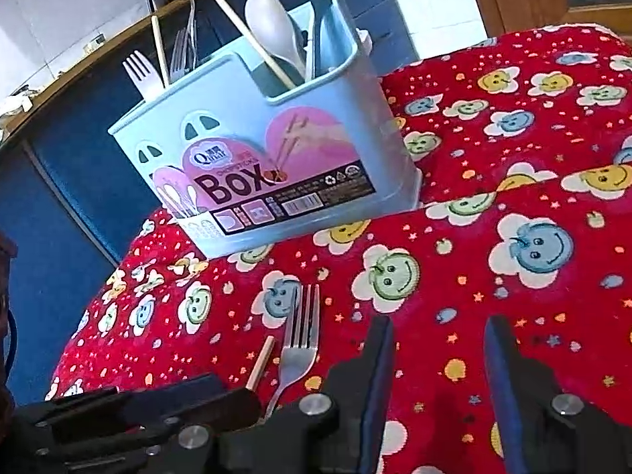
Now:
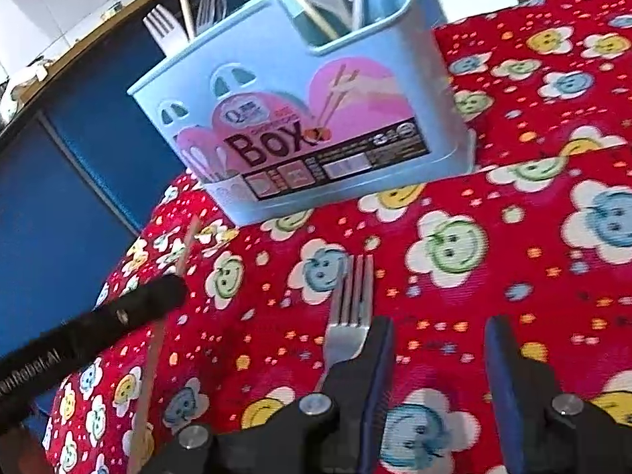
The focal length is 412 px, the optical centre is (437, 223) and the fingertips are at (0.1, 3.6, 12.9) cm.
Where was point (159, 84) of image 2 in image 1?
[136, 127]
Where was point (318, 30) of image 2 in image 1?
[276, 79]
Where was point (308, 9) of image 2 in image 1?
[268, 59]
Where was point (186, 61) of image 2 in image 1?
[159, 107]
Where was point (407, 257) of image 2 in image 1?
[352, 286]
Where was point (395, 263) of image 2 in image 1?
[341, 291]
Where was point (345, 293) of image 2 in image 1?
[297, 319]
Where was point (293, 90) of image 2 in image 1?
[252, 136]
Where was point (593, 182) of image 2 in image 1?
[518, 215]
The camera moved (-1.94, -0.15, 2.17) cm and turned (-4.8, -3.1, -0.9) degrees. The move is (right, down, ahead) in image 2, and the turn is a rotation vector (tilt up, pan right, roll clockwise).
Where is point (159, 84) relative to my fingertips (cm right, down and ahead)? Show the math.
Same point in image 1: (136, 127)
Lens distortion: too large to triangulate
Depth ~ 19.3 cm
Right of the camera ~ -16.5 cm
Down from the camera ~ -8.3 cm
From the fingertips = (right, down, depth) - fingertips = (-16.5, -8.3, 19.3) - (0.1, 3.6, 12.9) = (-16.6, -11.9, 6.4) cm
Is that point where the fingertips would close? no
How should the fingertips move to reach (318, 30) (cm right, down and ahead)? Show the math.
Same point in image 1: (276, 79)
Lens distortion: too large to triangulate
Depth ~ 20.7 cm
Right of the camera ~ -6.7 cm
Down from the camera ~ -10.9 cm
From the fingertips = (right, down, depth) - fingertips = (-6.7, -10.9, 20.7) - (0.1, 3.6, 12.9) = (-6.8, -14.5, 7.8) cm
Is that point where the fingertips would close? no
